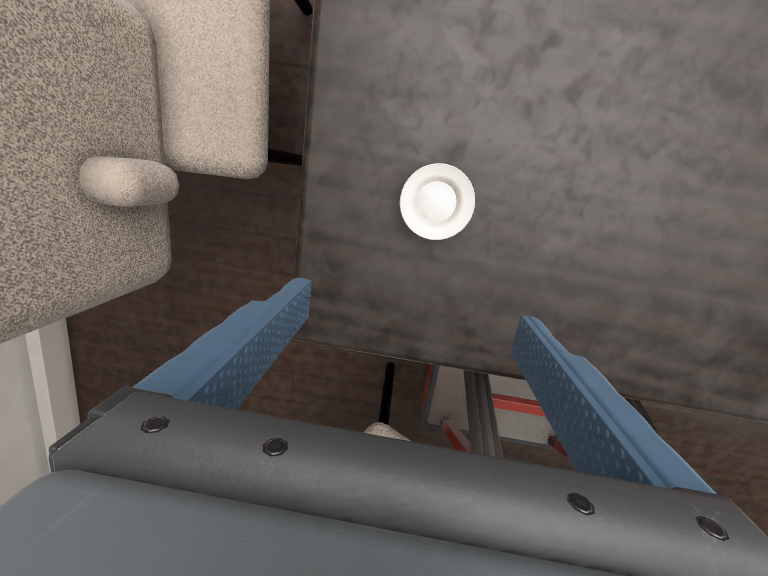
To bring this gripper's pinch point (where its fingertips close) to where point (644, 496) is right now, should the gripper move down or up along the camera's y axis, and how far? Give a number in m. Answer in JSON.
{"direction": "down", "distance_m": 0.025}

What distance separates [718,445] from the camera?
140.5cm

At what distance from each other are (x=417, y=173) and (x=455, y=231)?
9.3 cm

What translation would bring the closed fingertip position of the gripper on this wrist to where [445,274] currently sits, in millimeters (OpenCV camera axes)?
(75, -37, 320)

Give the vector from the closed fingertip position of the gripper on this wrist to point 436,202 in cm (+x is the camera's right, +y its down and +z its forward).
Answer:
(5.7, -13.5, 28.6)

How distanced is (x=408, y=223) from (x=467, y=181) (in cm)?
9.4

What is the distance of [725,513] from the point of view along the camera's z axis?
0.069 metres

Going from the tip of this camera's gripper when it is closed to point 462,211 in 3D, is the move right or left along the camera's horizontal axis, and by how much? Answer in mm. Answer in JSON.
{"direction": "right", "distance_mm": 90}

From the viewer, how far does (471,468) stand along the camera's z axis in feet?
0.231

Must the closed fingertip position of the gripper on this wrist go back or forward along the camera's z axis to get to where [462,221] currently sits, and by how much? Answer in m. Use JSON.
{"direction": "forward", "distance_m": 0.273}

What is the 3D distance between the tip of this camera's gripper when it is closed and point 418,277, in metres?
0.328

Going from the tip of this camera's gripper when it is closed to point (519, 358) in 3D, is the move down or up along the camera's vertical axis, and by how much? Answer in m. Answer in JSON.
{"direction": "down", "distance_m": 0.022}

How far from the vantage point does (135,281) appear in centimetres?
73.0

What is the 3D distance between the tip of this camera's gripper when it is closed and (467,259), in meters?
0.333

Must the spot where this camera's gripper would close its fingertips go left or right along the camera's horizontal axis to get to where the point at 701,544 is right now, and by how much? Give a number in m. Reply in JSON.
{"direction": "right", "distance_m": 0.039}

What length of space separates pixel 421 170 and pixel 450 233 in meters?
0.092

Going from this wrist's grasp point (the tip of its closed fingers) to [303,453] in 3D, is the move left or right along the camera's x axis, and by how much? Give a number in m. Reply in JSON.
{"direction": "left", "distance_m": 0.032}

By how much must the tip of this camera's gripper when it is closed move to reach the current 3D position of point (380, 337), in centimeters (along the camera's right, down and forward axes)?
(-2.2, 6.3, 35.9)

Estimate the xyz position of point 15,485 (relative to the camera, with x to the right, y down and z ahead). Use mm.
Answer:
(-1571, 842, 1509)

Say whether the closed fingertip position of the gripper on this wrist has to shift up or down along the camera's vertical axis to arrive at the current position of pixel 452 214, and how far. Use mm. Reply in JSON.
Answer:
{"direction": "up", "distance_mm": 119}
